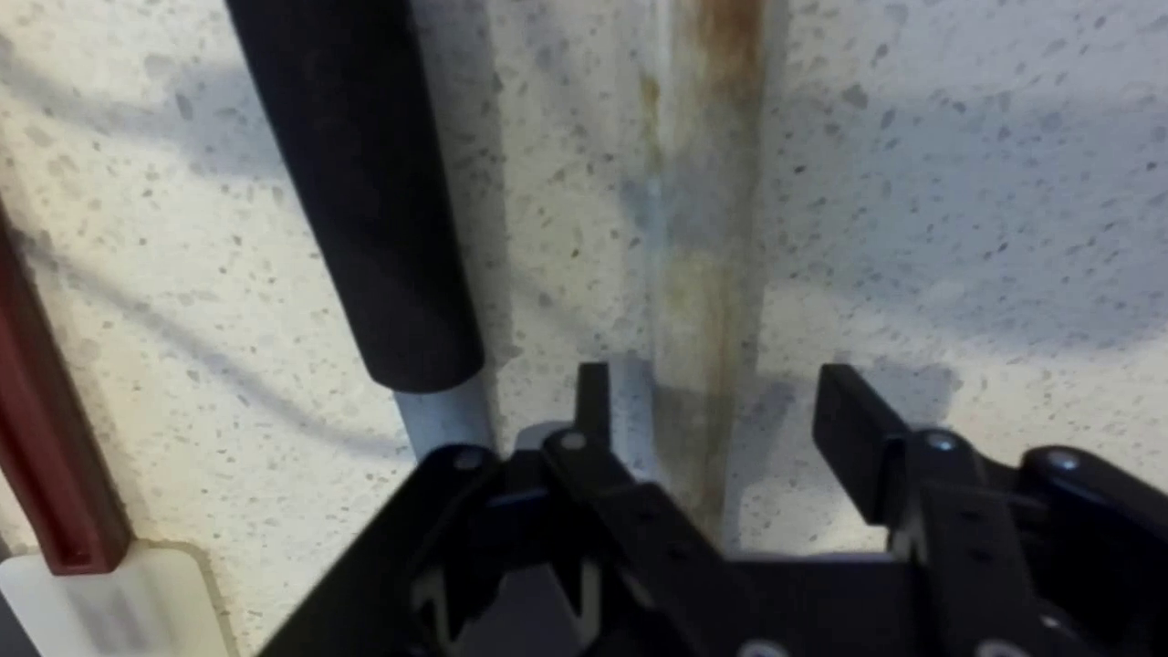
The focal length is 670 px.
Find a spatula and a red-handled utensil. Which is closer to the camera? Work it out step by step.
Spatula: at (365, 209), depth ≈ 12.0 cm
Red-handled utensil: at (46, 437), depth ≈ 15.4 cm
Compare the depths: 12.0 < 15.4
Closer: spatula
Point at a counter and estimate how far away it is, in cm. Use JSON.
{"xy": [1049, 55], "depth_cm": 13.9}
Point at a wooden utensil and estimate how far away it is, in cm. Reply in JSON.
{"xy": [699, 302], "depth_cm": 15.3}
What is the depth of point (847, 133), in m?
0.144
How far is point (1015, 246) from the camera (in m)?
0.166
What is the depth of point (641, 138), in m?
0.139
